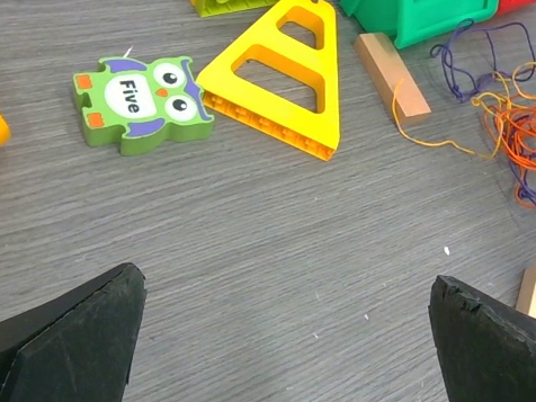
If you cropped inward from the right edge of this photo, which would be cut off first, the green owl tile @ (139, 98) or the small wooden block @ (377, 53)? the small wooden block
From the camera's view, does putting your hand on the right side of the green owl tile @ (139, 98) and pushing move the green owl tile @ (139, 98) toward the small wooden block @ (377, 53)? no
